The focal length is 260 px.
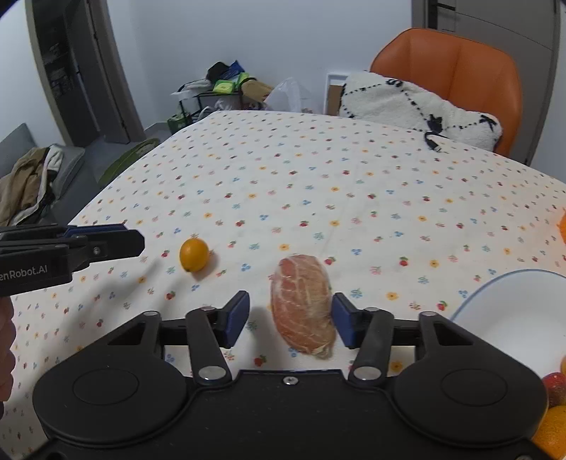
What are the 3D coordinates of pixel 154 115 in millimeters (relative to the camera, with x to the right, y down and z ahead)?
(-1425, -1232, 2299)

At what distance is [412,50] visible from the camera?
0.591m

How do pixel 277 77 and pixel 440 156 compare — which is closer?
pixel 440 156

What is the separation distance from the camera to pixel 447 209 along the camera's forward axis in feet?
0.722

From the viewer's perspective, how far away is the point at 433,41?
0.545m

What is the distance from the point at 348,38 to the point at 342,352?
1610 mm

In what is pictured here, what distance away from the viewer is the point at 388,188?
248mm

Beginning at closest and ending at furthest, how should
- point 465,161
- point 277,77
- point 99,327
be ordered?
point 99,327
point 465,161
point 277,77

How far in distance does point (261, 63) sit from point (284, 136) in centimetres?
155.8

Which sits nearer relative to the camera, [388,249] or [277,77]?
[388,249]

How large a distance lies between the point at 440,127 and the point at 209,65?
180.2 cm

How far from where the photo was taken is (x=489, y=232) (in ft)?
0.636

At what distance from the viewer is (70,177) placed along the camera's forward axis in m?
0.996

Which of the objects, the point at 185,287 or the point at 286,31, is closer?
the point at 185,287

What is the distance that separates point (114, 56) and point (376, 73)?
2.433 m

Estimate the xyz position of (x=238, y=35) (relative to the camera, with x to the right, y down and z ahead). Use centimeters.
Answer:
(-35.0, -134.7, 140.4)

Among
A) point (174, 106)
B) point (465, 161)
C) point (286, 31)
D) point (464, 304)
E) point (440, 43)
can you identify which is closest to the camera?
point (464, 304)

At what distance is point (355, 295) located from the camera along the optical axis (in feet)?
0.564

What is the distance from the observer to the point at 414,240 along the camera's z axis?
0.199 meters

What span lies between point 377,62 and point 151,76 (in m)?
2.242

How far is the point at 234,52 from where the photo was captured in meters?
1.513

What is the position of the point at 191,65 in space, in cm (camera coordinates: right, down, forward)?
(-80.1, -135.5, 171.1)

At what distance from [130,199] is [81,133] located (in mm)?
3579
